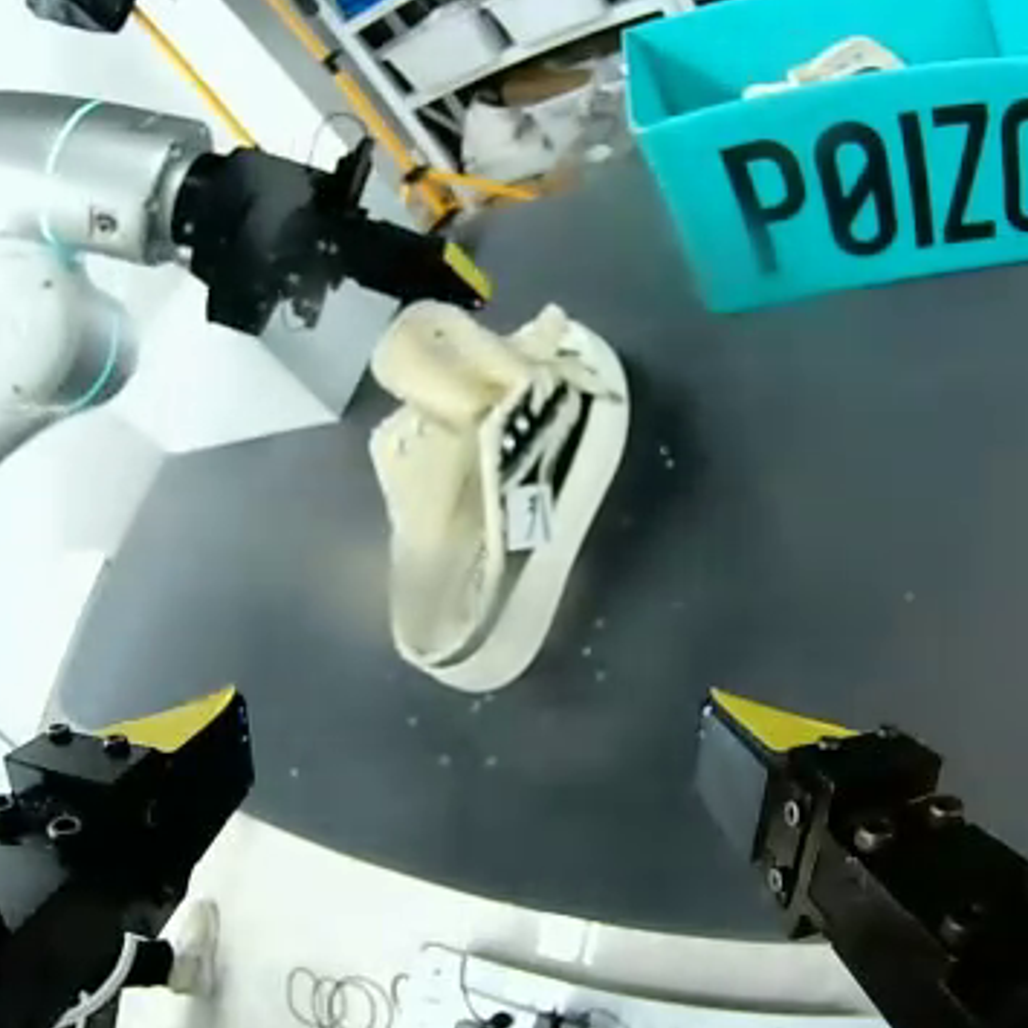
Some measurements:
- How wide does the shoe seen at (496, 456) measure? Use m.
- roughly 0.130 metres
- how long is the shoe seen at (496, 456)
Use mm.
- around 197 millimetres
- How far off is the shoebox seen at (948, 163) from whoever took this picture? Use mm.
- The shoebox seen at (948, 163) sits about 252 millimetres away.
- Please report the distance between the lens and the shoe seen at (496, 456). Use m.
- The shoe seen at (496, 456) sits about 0.326 metres away.
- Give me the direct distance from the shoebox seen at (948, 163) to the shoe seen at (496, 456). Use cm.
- About 34.1 centimetres, straight-line.
